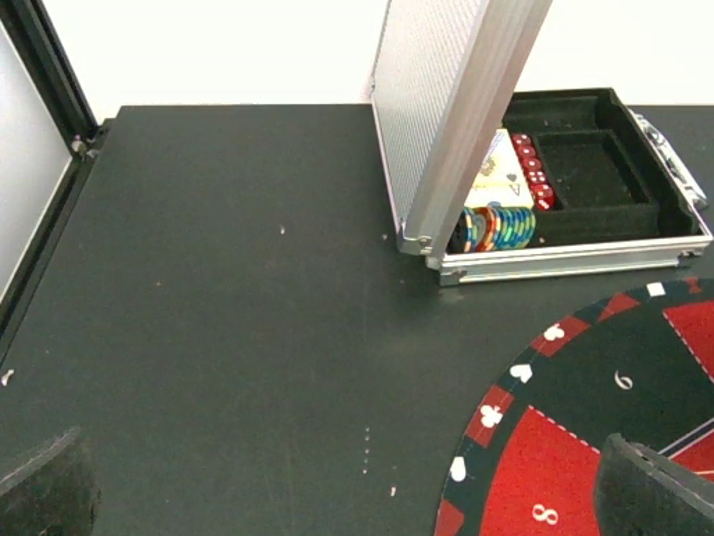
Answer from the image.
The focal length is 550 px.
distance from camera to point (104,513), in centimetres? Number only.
31.2
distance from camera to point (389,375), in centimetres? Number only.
37.0
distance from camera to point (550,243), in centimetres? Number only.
43.2
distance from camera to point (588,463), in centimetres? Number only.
33.0
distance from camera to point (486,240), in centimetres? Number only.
40.8
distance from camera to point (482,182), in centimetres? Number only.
45.5
